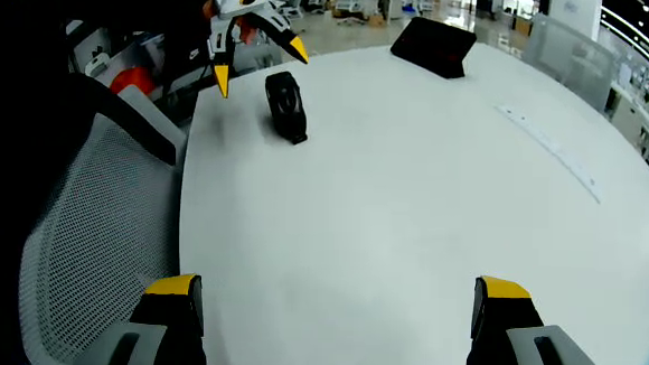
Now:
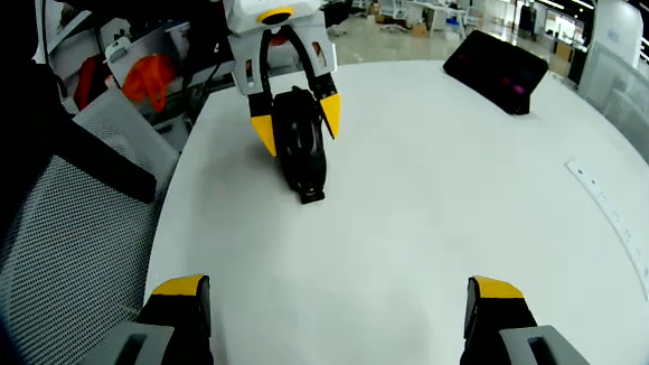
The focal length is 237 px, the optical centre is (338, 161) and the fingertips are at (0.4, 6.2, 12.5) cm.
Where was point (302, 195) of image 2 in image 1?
[293, 139]
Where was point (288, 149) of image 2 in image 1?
[279, 107]
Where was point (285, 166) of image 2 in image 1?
[279, 122]
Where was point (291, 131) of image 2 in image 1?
[282, 94]
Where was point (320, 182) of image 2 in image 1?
[305, 130]
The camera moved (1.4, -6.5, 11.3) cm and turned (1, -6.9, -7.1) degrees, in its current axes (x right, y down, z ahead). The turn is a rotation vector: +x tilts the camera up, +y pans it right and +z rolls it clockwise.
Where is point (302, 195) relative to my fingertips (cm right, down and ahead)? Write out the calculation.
In image 1: (293, 139)
Lens distortion: small
With the camera's turn undone = (293, 139) rotated by (-1, 6.9, 7.1) degrees = (325, 140)
Parallax in y = 140 - 195 = -55 px
Pixels from centre = 140 - 161 = -21 px
Depth = (focal length * move down - pixels from centre * move ahead) / parallax = (237 * (-6.5) - (-21) * 11.3) / (-55) = (-1540.5 - (-237.3)) / (-55) = -1303.2 / (-55) = 23.7 cm
Right of the camera = (x - centre x) * depth / focal length = (302 - 338) * 23.7 / 237 = -3.6 cm
Down from the camera = (y - centre y) * depth / focal length = (195 - 161) * 23.7 / 237 = 3.4 cm
From the fingertips = (right, down, depth) - fingertips = (-3.6, 3.4, 23.7) - (0.4, 6.2, 12.5) = (-4.0, -2.8, 11.2) cm
Is that point where the fingertips would close? no
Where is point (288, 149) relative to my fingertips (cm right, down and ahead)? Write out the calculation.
In image 1: (279, 107)
Lens distortion: small
With the camera's turn undone = (279, 107) rotated by (-1, 6.9, 7.1) degrees = (315, 107)
Parallax in y = 107 - 149 = -42 px
Pixels from centre = 107 - 161 = -54 px
Depth = (focal length * move down - pixels from centre * move ahead) / parallax = (237 * (-6.5) - (-54) * 11.3) / (-42) = (-1540.5 - (-610.2)) / (-42) = -930.3 / (-42) = 22.1 cm
Right of the camera = (x - centre x) * depth / focal length = (288 - 338) * 22.1 / 237 = -4.7 cm
Down from the camera = (y - centre y) * depth / focal length = (149 - 161) * 22.1 / 237 = -1.1 cm
From the fingertips = (right, down, depth) - fingertips = (-4.7, -1.1, 22.1) - (0.4, 6.2, 12.5) = (-5.1, -7.3, 9.6) cm
Is that point where the fingertips would close? no
